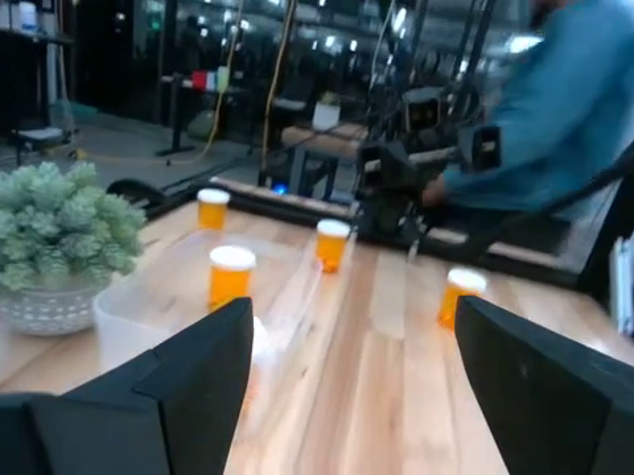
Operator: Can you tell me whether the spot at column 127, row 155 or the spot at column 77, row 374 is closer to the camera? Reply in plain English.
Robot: Between the spot at column 127, row 155 and the spot at column 77, row 374, the lens is nearest to the spot at column 77, row 374.
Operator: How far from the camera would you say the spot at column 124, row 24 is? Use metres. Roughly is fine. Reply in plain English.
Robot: In camera coordinates, the spot at column 124, row 24 has a depth of 4.16 m.
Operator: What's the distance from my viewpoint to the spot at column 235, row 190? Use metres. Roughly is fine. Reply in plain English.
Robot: Looking through the camera, the spot at column 235, row 190 is about 0.86 m away.
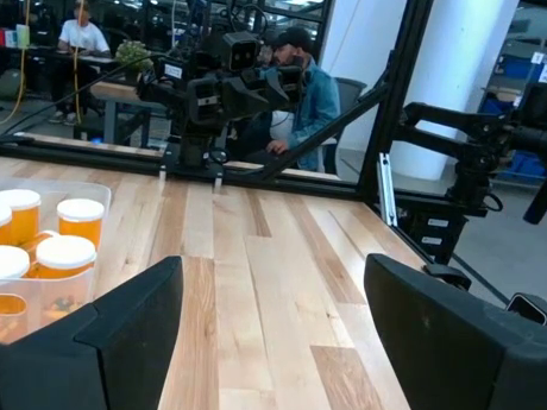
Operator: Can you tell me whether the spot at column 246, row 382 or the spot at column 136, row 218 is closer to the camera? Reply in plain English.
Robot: Between the spot at column 246, row 382 and the spot at column 136, row 218, the lens is nearest to the spot at column 246, row 382.
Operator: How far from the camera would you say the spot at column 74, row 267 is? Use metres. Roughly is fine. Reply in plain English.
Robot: In camera coordinates, the spot at column 74, row 267 has a depth of 0.28 m.
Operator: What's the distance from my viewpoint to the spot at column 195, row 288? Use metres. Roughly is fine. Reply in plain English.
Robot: Looking through the camera, the spot at column 195, row 288 is about 0.42 m away.
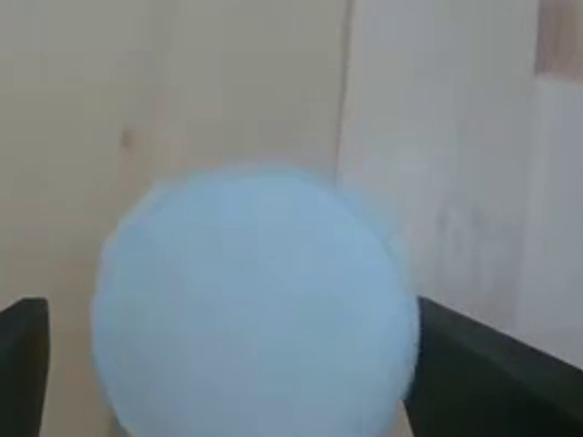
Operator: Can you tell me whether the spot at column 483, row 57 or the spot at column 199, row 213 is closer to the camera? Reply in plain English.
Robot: Between the spot at column 483, row 57 and the spot at column 199, row 213, the lens is nearest to the spot at column 199, row 213.
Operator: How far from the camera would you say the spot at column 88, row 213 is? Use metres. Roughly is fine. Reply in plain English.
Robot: In camera coordinates, the spot at column 88, row 213 has a depth of 0.17 m.
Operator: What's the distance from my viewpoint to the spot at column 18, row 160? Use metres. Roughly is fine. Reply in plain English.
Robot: Looking through the camera, the spot at column 18, row 160 is about 0.17 m away.
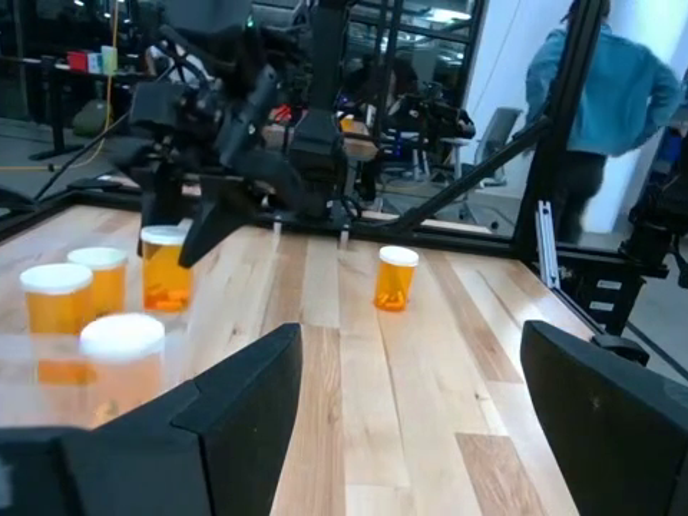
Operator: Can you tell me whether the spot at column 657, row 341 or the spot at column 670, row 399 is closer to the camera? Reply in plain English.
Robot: Between the spot at column 657, row 341 and the spot at column 670, row 399, the lens is nearest to the spot at column 670, row 399.
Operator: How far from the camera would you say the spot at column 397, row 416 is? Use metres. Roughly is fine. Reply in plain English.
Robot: In camera coordinates, the spot at column 397, row 416 has a depth of 0.37 m.
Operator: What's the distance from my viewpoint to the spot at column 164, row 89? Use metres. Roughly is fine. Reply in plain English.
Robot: Looking through the camera, the spot at column 164, row 89 is about 0.37 m away.
